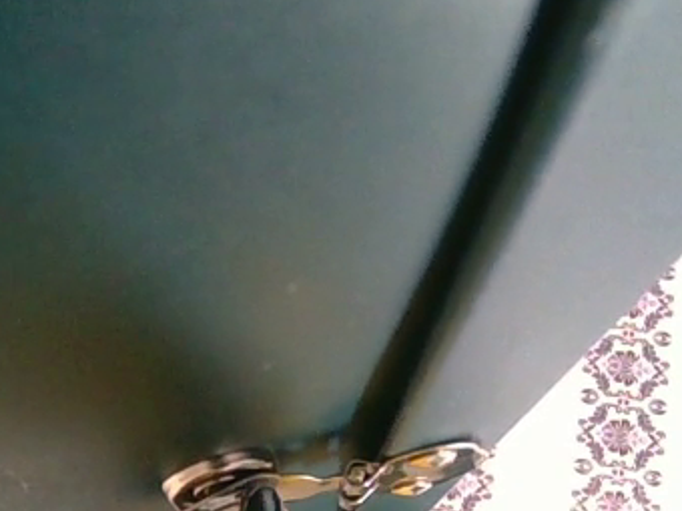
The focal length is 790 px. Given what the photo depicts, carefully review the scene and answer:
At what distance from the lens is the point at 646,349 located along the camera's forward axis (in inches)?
27.47

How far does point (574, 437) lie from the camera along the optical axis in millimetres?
672

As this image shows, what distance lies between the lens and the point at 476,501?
25.71 inches

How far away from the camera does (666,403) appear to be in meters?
0.68

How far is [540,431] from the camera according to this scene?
0.67 meters
